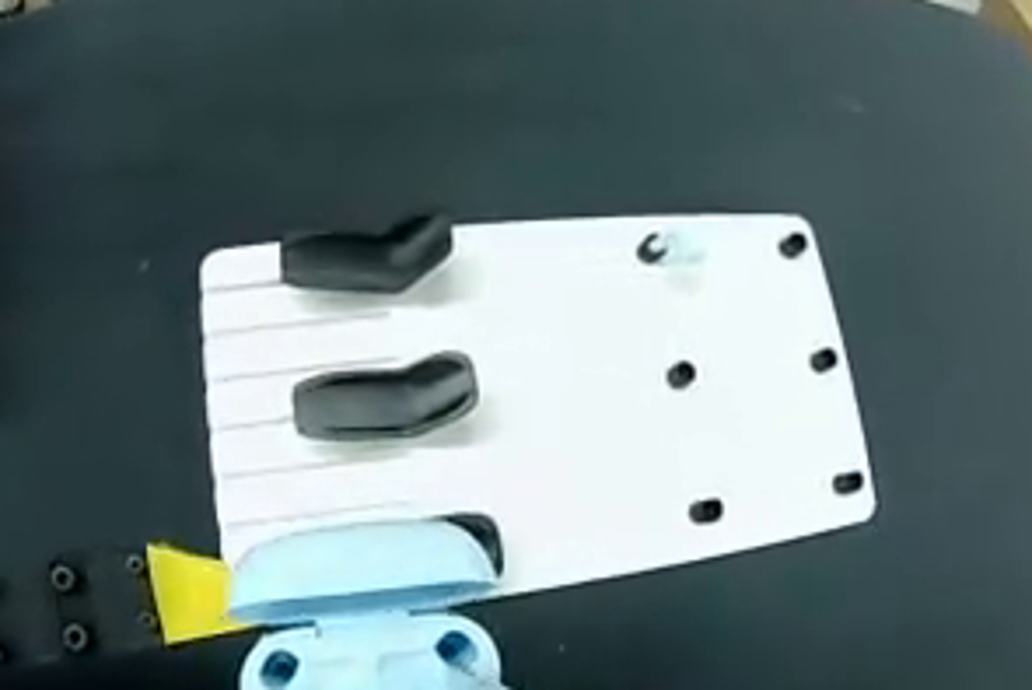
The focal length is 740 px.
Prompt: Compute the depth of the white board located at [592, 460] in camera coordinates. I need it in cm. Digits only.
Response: 30.6

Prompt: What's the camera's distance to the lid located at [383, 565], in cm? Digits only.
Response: 12.6

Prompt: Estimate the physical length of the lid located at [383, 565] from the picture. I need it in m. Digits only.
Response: 0.045

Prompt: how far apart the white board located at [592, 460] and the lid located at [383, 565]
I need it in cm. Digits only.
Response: 19.3

